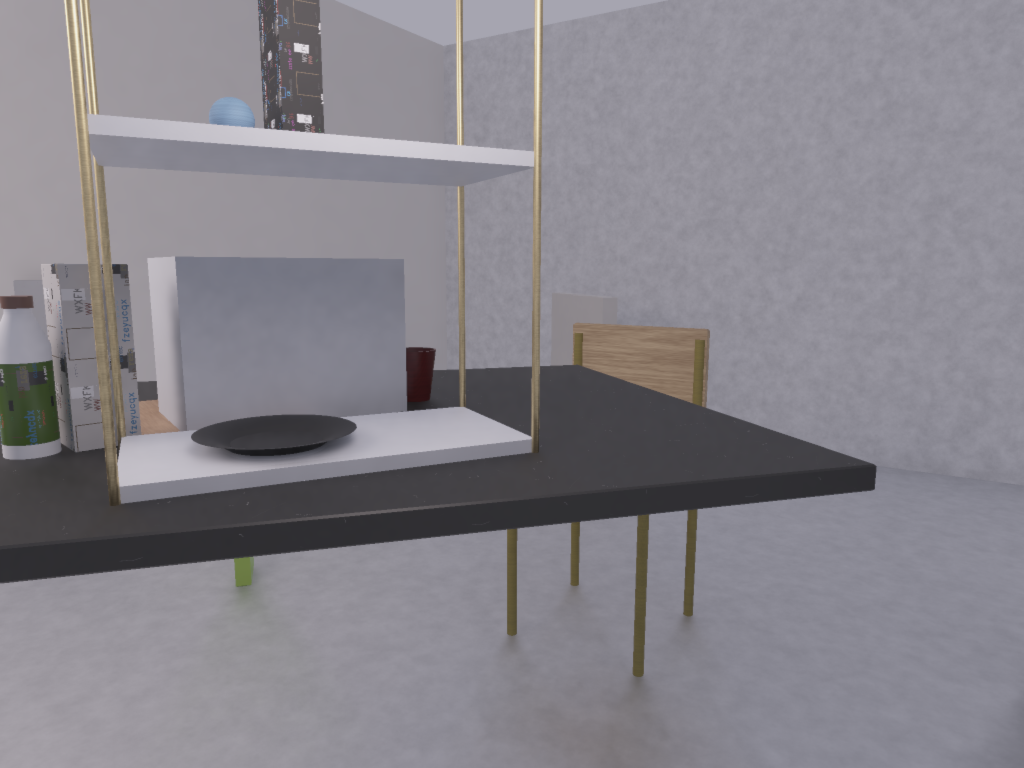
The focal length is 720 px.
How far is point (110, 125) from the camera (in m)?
0.595
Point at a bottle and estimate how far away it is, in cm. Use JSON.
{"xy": [26, 384], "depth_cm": 77.7}
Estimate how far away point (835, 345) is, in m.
3.797
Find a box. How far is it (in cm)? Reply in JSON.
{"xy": [81, 353], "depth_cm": 80.5}
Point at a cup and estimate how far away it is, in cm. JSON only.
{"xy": [419, 373], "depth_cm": 111.6}
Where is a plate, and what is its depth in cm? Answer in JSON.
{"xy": [274, 434], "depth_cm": 82.0}
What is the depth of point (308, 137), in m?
0.666
